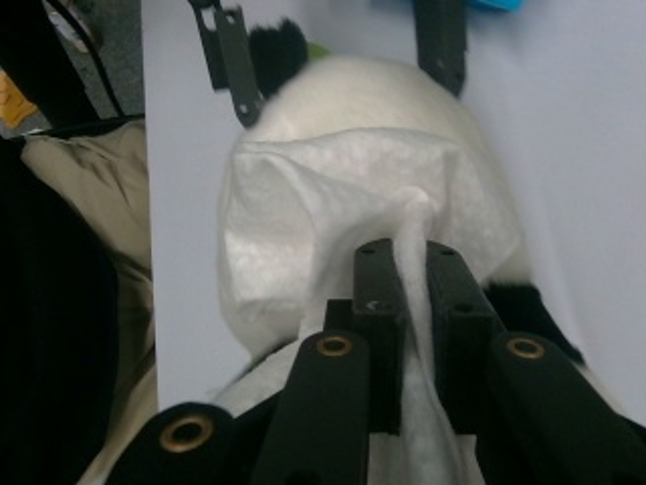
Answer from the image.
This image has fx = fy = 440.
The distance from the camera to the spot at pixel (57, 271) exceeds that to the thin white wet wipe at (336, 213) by 8.2 inches.
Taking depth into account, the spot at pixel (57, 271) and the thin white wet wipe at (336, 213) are 11.1 inches apart.
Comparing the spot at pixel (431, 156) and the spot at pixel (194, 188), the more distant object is the spot at pixel (194, 188).
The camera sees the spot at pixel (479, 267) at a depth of 5.3 inches.
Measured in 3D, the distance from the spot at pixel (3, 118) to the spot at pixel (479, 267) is 51.2 inches.
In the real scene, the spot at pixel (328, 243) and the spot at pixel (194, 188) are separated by 6.7 inches, point to point.
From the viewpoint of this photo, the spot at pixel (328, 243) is 4.5 inches away.
